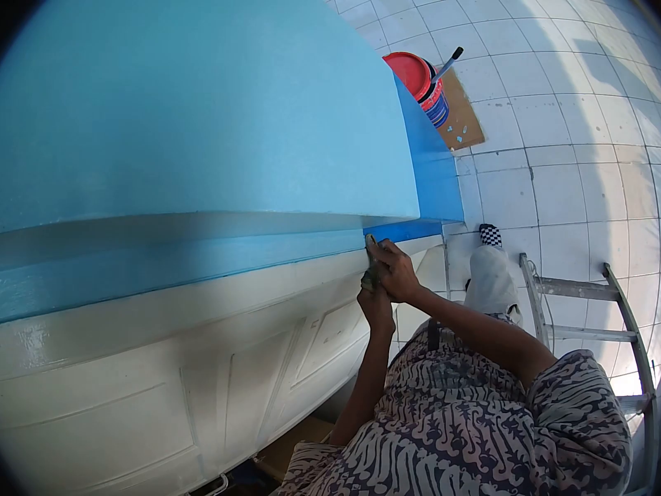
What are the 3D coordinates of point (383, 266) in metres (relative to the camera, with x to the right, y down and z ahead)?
(0.108, 0.038, 0.510)

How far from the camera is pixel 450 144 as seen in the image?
46.06 inches

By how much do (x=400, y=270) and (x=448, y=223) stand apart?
0.97 meters

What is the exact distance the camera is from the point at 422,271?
1.31 m

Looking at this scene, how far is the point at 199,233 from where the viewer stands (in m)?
0.23

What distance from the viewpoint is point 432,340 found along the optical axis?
1.580ft

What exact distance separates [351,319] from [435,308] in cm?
46.4

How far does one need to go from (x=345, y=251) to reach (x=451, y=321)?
240mm

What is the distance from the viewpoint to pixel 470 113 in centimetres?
108.0

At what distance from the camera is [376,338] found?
0.46m

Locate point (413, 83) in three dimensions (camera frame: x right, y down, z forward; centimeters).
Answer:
(34.3, -70.3, 87.2)

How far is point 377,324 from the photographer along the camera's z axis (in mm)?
466

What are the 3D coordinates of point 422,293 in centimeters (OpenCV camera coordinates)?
(17.4, 8.4, 45.3)

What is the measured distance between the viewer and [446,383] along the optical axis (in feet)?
1.07

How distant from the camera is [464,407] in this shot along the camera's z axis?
0.23 metres

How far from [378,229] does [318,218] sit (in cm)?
21.4
